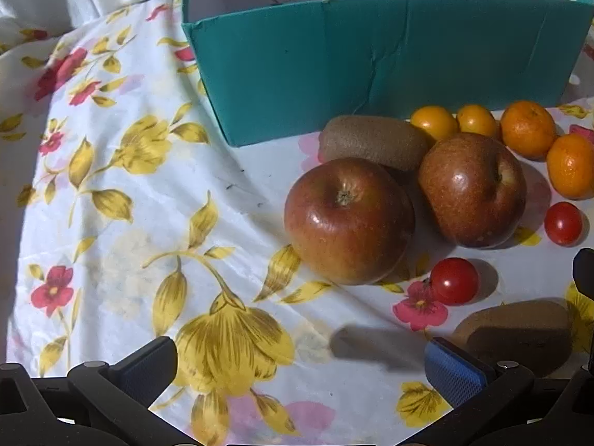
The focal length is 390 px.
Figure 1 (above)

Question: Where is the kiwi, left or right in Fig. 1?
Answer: Right.

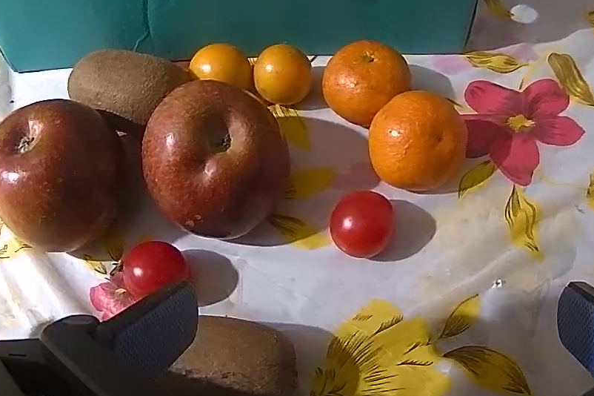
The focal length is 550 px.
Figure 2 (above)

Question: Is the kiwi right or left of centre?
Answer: Left.

